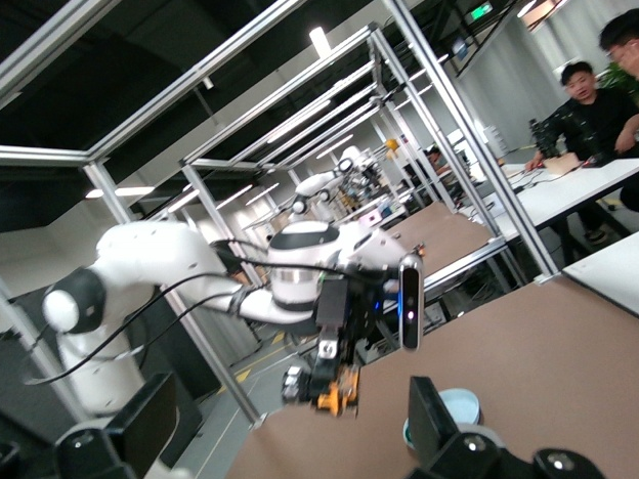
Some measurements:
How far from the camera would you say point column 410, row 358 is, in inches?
50.2 in
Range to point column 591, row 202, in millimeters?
1792 mm
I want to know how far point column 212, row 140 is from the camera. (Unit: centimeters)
198.2 cm
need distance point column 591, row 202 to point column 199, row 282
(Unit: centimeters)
185.8 cm
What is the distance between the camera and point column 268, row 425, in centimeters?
141.7 cm
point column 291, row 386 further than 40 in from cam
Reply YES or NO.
NO
